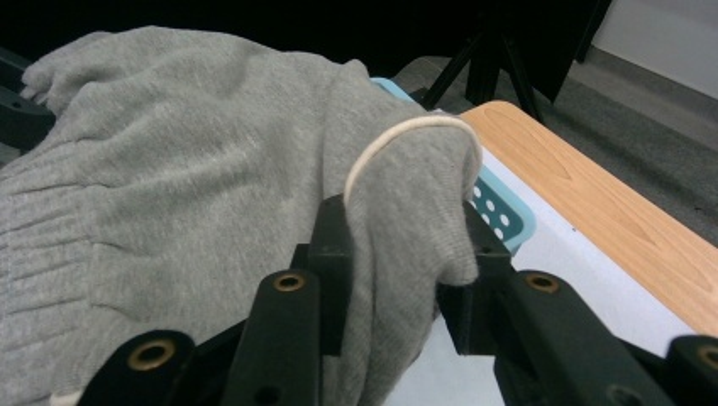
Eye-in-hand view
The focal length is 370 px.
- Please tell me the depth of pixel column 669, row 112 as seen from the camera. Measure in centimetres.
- 136.9 centimetres.
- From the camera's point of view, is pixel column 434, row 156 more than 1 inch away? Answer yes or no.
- yes
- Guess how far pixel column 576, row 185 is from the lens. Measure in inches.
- That's 14.9 inches.
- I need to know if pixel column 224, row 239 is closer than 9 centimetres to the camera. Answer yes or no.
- no
